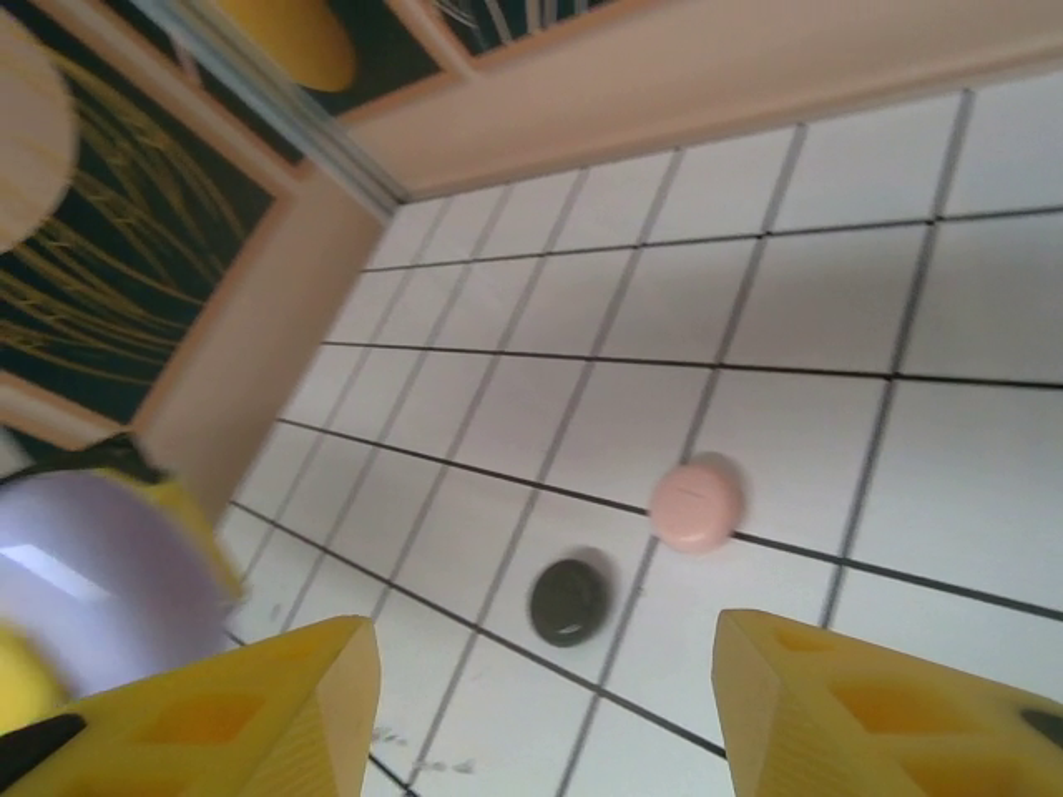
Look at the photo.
<question>Is the pink puck at (695, 505) closer to the left or right edge of the photo?
Options: right | left</question>
<answer>right</answer>
<question>From the camera's own point of view, is the pink puck at (695, 505) toward its right or left?
Options: left | right</question>
<answer>right</answer>
